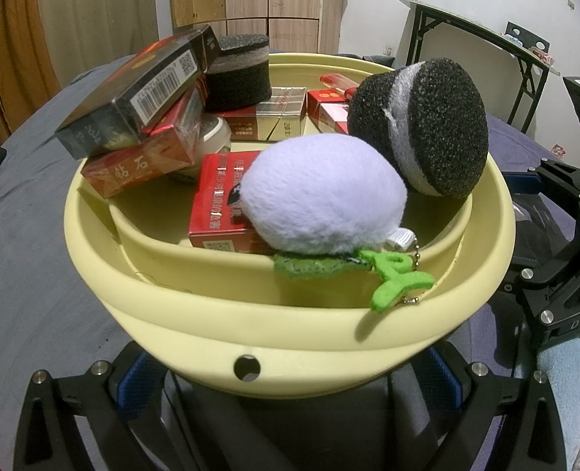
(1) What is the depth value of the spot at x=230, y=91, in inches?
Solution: 5.6in
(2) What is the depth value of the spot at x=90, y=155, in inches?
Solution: 3.1in
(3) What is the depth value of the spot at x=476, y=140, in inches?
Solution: 3.2in
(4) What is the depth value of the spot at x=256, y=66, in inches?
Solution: 5.4in
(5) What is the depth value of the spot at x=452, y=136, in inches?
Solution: 3.0in
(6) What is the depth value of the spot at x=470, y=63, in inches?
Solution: 44.1in
